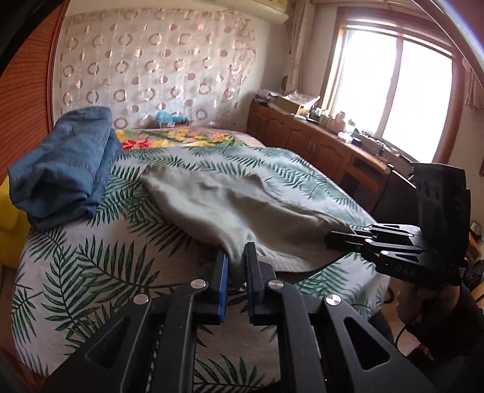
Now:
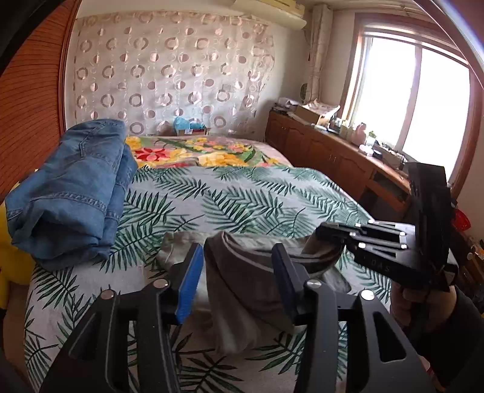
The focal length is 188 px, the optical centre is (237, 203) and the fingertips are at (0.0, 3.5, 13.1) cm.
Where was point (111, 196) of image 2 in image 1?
[99, 166]
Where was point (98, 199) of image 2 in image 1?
[89, 164]
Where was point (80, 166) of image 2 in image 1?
[74, 140]
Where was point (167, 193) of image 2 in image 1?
[147, 167]
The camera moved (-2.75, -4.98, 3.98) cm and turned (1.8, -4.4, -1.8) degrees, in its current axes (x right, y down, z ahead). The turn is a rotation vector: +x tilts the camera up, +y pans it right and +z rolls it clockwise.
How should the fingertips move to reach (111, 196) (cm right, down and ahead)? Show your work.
Same point in image 1: (99, 166)
Lens distortion: too large to triangulate
Estimated depth ≈ 21.6 cm
Right of the camera ≈ -17.4 cm
Down from the camera ≈ -0.9 cm
Offset = (right, down, depth) - fingertips = (-17.4, -0.9, 21.6) - (0.0, 3.5, 13.1) = (-17.4, -4.4, 8.5) cm
Between the fingers? no
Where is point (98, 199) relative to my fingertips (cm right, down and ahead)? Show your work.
Same point in image 1: (89, 164)
Lens distortion: too large to triangulate
Estimated depth ≈ 17.6 cm
Right of the camera ≈ -16.3 cm
Down from the camera ≈ -0.4 cm
Offset = (right, down, depth) - fingertips = (-16.3, -0.4, 17.6) - (0.0, 3.5, 13.1) = (-16.3, -3.9, 4.5) cm
Between the fingers? no
